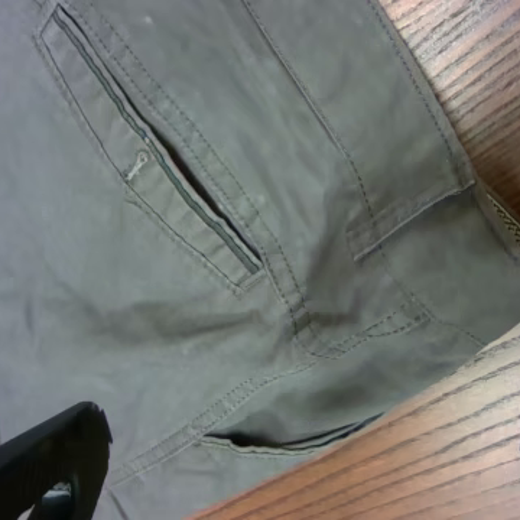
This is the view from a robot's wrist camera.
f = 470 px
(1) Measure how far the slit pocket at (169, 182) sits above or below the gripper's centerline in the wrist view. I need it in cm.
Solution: up 1.6 cm
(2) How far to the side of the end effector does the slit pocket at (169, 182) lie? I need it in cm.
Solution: left 6.5 cm
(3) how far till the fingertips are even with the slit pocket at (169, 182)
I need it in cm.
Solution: 12.9 cm
